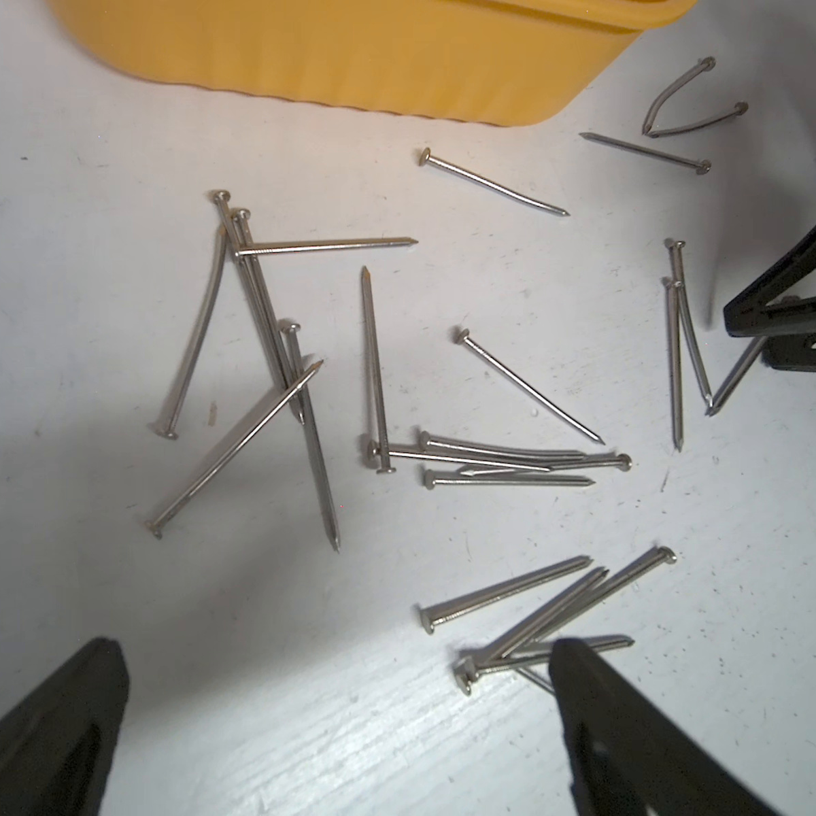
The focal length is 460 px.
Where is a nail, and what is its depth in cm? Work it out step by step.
Pixel: (428, 160)
Edges: (421, 154), (547, 212)
Apparent size = √((547 − 421)² + (212 − 154)²) = 139 px
Real size ≈ 6.3 cm
Depth = focal length × real size ÷ apparent size = 460 × 6.3 ÷ 139 = 20.8 cm
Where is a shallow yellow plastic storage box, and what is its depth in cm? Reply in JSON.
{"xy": [473, 60], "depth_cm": 16.4}
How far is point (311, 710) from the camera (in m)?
0.143
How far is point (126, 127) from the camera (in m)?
0.163
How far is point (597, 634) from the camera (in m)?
0.173
